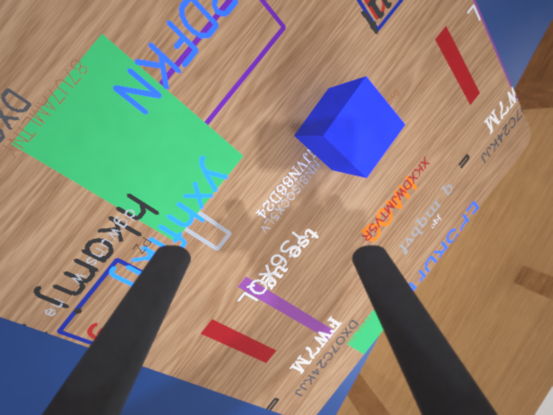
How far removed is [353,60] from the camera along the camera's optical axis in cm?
21.2

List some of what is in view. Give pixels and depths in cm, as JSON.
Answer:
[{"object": "cube", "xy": [351, 128], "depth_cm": 17.4}]

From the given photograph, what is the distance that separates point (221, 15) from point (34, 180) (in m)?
0.159

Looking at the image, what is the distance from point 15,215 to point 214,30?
17.4 centimetres

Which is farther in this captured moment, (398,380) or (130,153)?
(398,380)

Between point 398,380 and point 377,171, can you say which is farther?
point 398,380

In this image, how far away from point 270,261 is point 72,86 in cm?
18.5

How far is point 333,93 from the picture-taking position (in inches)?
7.65

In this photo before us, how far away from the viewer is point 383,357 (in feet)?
5.955

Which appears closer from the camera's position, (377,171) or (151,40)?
(151,40)

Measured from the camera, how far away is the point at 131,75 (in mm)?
165

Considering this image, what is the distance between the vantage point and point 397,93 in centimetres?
23.4

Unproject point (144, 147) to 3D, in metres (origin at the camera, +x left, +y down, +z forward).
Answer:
(0.090, -0.041, 0.178)

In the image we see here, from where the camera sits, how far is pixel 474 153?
11.25 inches

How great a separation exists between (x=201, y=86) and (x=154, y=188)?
7.8 centimetres

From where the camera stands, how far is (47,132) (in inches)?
6.23

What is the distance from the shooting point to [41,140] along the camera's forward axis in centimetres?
15.8

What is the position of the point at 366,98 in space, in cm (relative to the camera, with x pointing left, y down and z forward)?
(-6.0, -7.2, 17.2)
